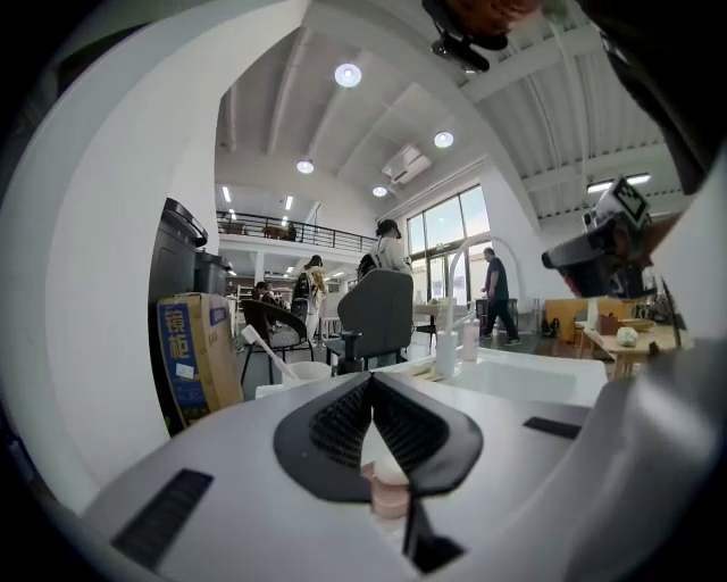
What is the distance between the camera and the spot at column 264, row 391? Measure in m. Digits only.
0.26
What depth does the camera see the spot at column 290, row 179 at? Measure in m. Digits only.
4.87
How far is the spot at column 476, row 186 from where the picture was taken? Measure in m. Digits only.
4.29
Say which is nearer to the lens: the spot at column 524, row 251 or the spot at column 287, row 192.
spot at column 524, row 251
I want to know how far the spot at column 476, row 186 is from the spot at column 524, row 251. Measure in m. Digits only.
2.52
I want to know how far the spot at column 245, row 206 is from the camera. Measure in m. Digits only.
4.62
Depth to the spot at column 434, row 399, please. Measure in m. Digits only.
0.07
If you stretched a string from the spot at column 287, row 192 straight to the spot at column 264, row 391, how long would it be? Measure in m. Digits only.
6.29
